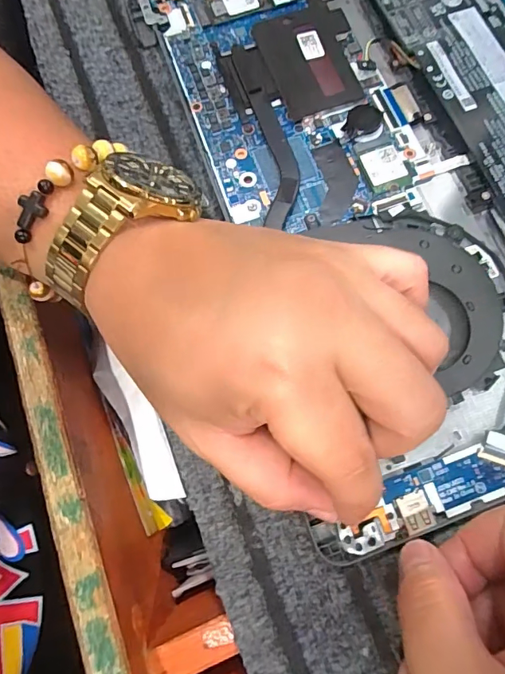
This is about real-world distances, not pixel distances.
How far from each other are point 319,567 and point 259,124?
9.11 inches

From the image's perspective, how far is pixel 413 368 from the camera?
0.460 ft

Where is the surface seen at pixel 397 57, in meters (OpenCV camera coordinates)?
(0.089, -0.171, 0.255)

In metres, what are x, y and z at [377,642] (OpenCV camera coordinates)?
(0.054, 0.126, 0.189)

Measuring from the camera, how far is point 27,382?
0.234 m

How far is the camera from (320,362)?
0.437 ft

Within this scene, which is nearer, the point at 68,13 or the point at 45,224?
the point at 45,224

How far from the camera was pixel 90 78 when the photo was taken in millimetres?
279

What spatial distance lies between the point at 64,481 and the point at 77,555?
0.033m

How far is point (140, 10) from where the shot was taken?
11.23 inches

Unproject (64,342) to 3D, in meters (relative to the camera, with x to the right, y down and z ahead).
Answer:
(-0.107, 0.001, 0.269)

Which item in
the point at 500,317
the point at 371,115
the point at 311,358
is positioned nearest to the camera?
the point at 311,358

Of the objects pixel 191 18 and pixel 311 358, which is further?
pixel 191 18

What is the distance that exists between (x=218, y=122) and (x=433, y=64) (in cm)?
13.1

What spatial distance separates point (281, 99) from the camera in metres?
0.253

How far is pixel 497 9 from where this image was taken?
0.852ft

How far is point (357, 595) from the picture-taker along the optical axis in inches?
7.64

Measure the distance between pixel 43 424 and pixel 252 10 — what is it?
27.4 centimetres

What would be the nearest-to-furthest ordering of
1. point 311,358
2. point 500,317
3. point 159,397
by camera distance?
1. point 311,358
2. point 159,397
3. point 500,317

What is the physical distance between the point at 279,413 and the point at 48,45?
299mm

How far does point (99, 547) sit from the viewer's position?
21.3 centimetres

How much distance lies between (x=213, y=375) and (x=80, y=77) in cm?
24.7
